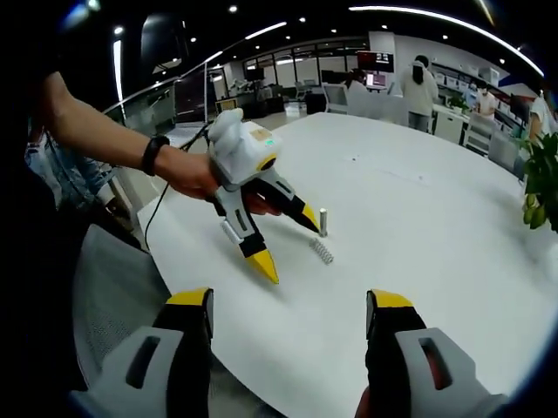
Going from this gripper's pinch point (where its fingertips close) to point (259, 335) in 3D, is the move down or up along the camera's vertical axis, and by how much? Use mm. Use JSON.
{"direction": "down", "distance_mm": 104}

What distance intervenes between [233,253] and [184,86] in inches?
27.45

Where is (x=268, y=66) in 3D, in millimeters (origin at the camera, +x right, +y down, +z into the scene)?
(-589, -4763, 4605)

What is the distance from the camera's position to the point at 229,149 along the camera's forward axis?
0.17m

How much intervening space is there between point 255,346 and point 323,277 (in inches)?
5.62

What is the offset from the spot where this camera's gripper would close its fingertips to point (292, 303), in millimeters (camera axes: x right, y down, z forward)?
(5, 67, 114)

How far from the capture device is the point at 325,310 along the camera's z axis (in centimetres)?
22.4

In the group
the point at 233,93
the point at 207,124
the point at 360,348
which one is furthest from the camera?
the point at 233,93

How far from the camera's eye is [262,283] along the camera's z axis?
0.27 metres

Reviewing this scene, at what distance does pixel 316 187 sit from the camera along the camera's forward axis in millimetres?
440

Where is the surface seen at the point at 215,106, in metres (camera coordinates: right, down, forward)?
(-2.139, -3.229, 4.652)

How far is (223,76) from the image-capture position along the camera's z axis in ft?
14.77

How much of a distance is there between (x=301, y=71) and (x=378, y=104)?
5213 millimetres

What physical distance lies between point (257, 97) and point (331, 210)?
535.1 cm

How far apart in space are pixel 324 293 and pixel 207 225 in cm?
28.7

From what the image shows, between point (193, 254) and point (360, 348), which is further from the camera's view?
point (193, 254)

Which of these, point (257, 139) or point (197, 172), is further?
point (197, 172)

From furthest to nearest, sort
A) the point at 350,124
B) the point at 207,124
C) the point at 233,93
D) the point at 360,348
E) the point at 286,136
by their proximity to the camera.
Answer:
the point at 233,93 → the point at 350,124 → the point at 286,136 → the point at 207,124 → the point at 360,348

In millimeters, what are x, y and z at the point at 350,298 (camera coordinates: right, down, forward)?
(90, 121, 231)

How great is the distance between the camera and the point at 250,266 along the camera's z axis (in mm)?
296

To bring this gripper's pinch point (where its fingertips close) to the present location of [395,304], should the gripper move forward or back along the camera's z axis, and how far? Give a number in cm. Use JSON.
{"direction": "back", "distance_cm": 6.0}

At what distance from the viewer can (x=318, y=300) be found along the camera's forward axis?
237mm

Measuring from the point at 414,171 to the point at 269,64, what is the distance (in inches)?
248.46

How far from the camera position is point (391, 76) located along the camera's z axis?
2079 millimetres

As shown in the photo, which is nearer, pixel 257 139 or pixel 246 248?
pixel 257 139

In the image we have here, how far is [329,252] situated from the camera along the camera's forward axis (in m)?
0.29

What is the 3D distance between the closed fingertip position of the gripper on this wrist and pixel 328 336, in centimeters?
13.1
